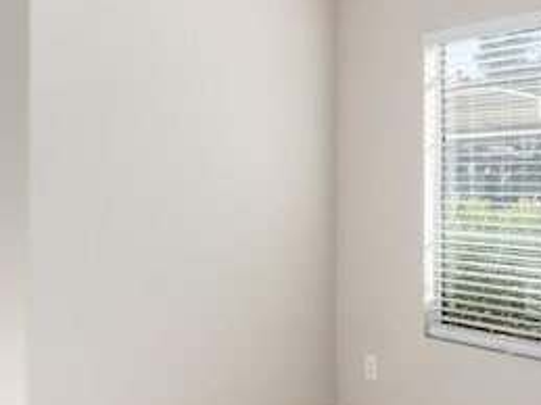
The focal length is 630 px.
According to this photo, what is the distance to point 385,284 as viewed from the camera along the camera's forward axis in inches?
126

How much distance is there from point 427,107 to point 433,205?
0.48 metres

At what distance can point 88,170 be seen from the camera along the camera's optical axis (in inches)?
106

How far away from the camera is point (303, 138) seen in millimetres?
3341

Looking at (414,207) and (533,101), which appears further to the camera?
(414,207)

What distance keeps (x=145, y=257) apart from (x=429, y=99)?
57.6 inches

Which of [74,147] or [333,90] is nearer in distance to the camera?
[74,147]

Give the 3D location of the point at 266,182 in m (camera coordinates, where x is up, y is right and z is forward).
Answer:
(0.10, 0.00, 3.22)

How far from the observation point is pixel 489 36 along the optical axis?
267 cm

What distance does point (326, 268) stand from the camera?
3.47 metres

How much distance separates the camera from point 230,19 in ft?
10.1

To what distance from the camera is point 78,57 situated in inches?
104

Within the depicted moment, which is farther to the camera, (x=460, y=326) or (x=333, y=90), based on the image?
(x=333, y=90)

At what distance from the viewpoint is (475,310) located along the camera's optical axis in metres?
2.81

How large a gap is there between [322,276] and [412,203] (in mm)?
701

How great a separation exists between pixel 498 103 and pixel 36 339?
6.78ft

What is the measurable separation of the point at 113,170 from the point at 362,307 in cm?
143

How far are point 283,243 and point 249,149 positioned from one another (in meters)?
0.51

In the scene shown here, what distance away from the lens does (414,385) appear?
3060 mm

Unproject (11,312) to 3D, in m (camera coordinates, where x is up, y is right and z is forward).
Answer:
(-0.39, -0.89, 2.56)

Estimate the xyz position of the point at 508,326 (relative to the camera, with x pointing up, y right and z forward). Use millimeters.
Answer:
(-558, 1058, 2667)
